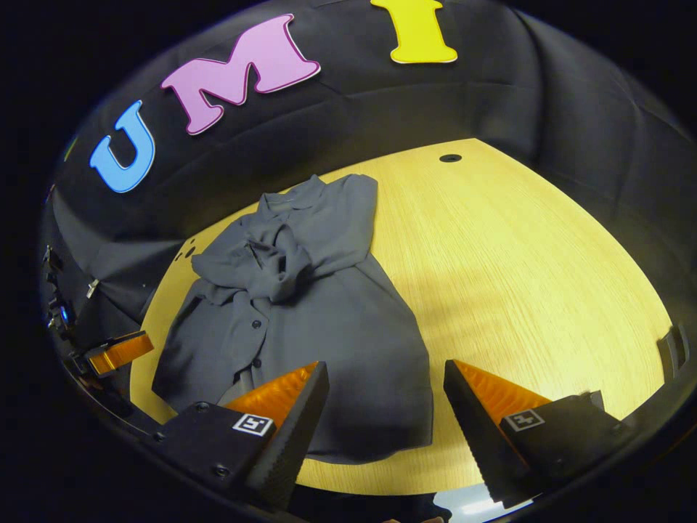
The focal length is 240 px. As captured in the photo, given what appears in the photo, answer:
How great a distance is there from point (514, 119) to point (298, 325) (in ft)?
2.507

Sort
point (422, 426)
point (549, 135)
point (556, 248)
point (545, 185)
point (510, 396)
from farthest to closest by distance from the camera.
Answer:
point (549, 135) → point (545, 185) → point (556, 248) → point (422, 426) → point (510, 396)

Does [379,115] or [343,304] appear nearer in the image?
[343,304]

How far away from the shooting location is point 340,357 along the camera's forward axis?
0.214 meters

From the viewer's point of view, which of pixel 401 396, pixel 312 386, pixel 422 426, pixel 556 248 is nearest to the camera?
pixel 312 386

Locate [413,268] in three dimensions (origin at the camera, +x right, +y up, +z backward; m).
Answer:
(0.076, -0.009, -0.265)

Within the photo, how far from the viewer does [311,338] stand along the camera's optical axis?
0.799 feet

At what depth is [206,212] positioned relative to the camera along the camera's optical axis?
66.9cm

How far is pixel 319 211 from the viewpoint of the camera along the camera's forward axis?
0.459 m

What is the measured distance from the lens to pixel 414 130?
508 mm

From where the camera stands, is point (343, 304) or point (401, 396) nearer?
point (401, 396)

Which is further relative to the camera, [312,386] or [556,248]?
[556,248]

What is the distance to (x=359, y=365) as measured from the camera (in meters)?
0.200

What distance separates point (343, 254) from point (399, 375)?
0.190 m

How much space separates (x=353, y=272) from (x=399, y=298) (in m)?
0.079

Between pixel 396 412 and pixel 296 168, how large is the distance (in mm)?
645

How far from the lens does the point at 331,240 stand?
1.108 ft

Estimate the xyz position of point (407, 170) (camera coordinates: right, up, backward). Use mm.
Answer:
(127, 233, -474)

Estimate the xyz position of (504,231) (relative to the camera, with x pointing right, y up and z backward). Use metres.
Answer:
(0.196, 0.045, -0.245)

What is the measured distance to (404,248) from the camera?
0.971 feet

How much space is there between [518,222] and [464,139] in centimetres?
45.0

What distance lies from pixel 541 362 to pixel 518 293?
8.5cm

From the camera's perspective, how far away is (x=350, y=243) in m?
0.320
